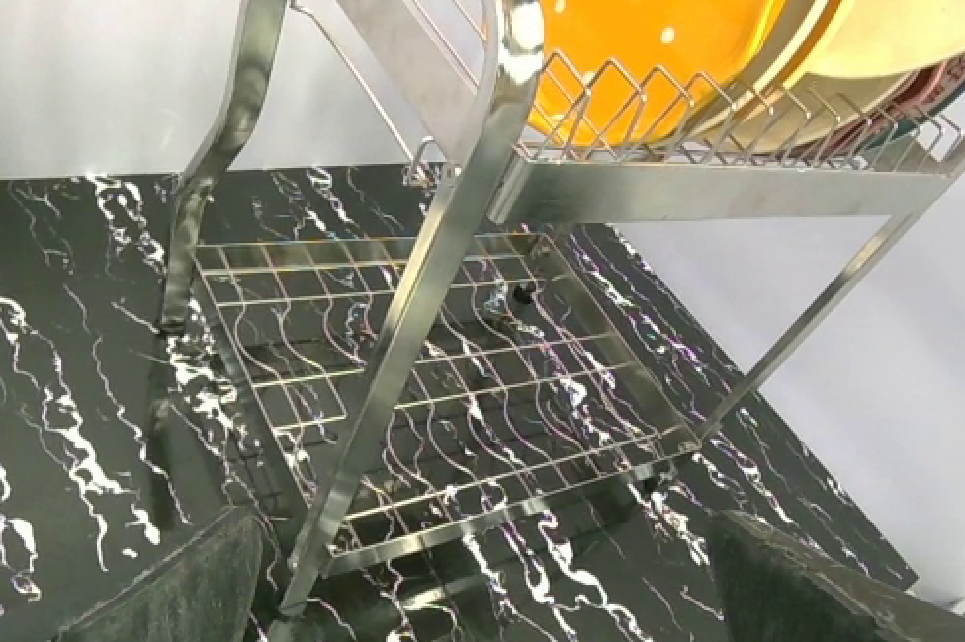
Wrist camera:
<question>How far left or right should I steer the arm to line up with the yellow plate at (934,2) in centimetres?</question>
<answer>right by 20.8 centimeters</answer>
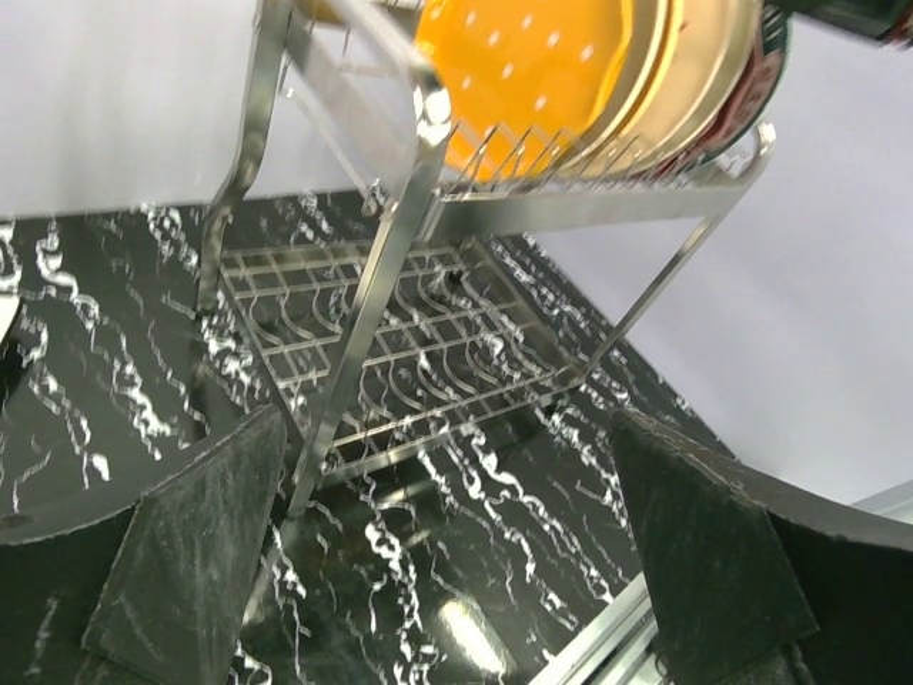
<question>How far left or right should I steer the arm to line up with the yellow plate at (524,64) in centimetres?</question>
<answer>right by 4.6 centimeters</answer>
